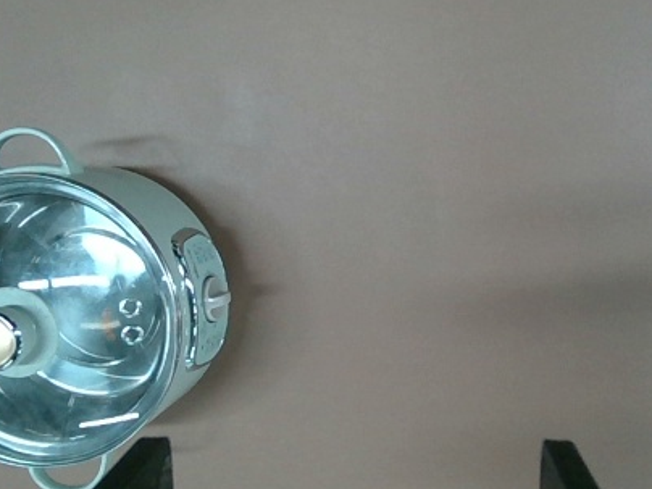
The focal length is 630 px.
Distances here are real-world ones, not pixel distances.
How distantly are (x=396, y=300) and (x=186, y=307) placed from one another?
20.8 cm

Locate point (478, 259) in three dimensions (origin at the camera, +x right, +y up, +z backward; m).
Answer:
(0.151, -0.014, -0.606)

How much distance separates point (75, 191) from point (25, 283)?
0.122m

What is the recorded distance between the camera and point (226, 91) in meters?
0.623

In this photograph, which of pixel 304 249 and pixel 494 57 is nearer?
pixel 494 57

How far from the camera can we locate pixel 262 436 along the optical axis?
2.169ft

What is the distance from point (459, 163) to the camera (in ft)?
1.962

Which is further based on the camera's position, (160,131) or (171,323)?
(160,131)

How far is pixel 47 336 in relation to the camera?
1.646 ft

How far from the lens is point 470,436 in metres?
0.629

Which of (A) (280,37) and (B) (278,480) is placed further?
(B) (278,480)

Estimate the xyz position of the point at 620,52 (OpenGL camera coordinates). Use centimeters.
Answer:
(27.9, 18.2, -56.3)

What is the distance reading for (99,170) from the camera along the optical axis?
587mm

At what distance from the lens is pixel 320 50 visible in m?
0.605

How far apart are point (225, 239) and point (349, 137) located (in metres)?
0.161

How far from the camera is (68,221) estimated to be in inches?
22.94

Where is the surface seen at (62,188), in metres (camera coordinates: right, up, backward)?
(-0.205, 0.044, -0.515)

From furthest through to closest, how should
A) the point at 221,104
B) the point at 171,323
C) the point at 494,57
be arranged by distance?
the point at 221,104 > the point at 494,57 > the point at 171,323

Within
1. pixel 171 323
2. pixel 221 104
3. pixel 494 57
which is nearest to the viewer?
pixel 171 323

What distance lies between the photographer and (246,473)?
668 mm

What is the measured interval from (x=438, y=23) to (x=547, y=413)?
1.318 ft

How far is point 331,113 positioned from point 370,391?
0.922 ft

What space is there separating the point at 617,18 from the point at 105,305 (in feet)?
1.753
